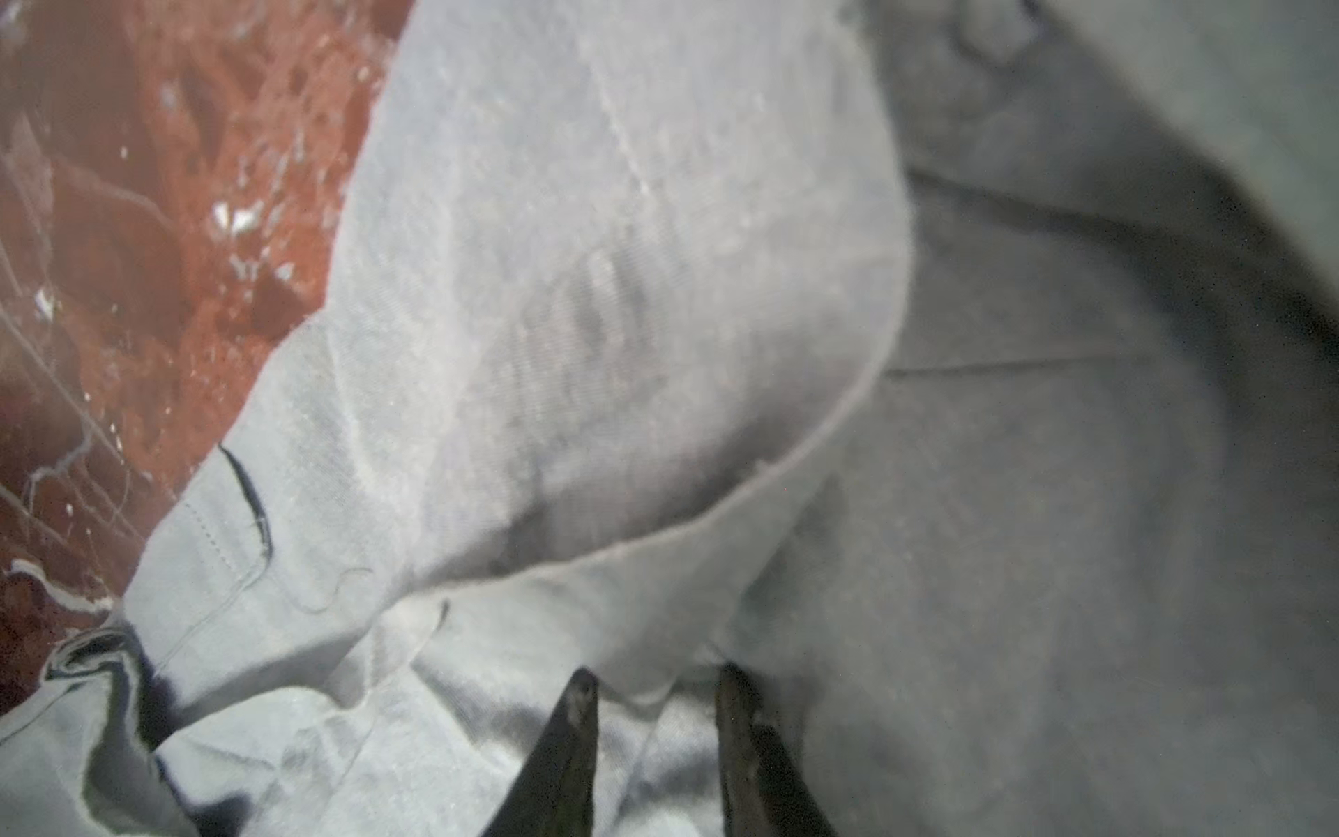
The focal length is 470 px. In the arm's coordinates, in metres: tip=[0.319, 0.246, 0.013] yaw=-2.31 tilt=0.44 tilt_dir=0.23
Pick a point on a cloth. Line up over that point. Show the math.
Cloth: at (593, 440)
Going straight down, the gripper lands at: (651, 683)
Error right in the image ≈ -0.013 m
Error up in the image ≈ 0.047 m
Image right, in the arm's axes = (cos(yaw), sin(yaw)) = (cos(-2.31), sin(-2.31)) = (-0.674, -0.739)
Image up, in the arm's axes = (-sin(yaw), cos(yaw)) = (0.739, -0.674)
Move = error right × image right + error up × image up = -0.013 × (-0.674, -0.739) + 0.047 × (0.739, -0.674) = (0.043, -0.022) m
Target = tip + move = (0.319, 0.246) + (0.043, -0.022) = (0.362, 0.224) m
Distance to move = √(0.043² + (-0.022)²) = 0.048 m
Lined up already (within 0.02 m)? 0.048 ≥ 0.02, so no
